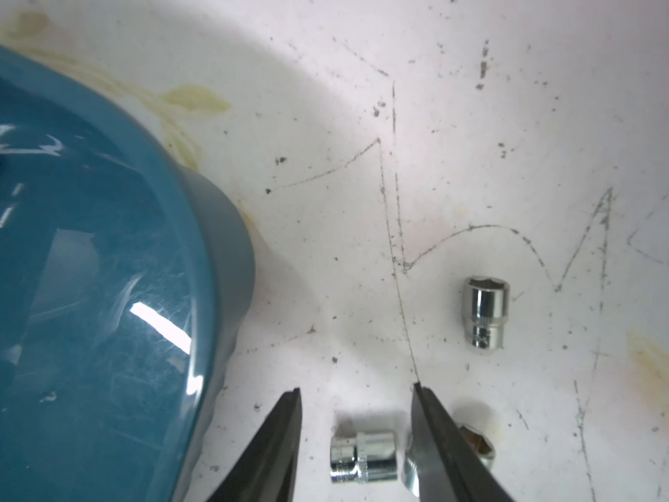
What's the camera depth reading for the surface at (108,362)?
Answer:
~13.5cm
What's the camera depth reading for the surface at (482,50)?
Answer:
~11.8cm
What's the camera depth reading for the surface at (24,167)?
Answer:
~12.9cm
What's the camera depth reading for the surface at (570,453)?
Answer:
~13.2cm
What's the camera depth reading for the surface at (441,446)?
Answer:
~6.8cm
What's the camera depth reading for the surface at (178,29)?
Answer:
~12.4cm
